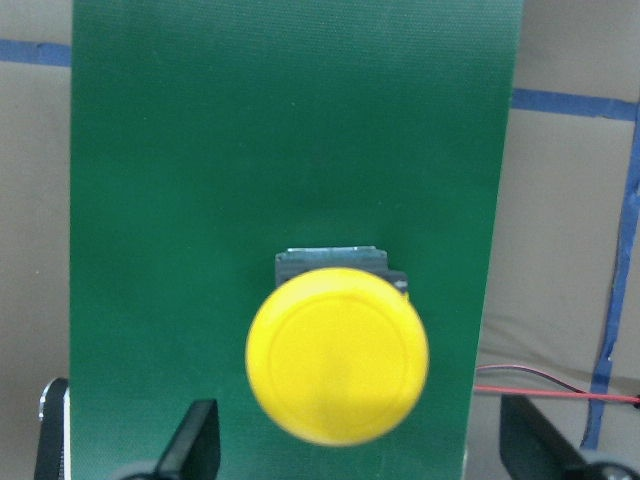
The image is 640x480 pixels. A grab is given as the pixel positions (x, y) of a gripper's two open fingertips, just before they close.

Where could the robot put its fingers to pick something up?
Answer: [[222, 348], [443, 313]]

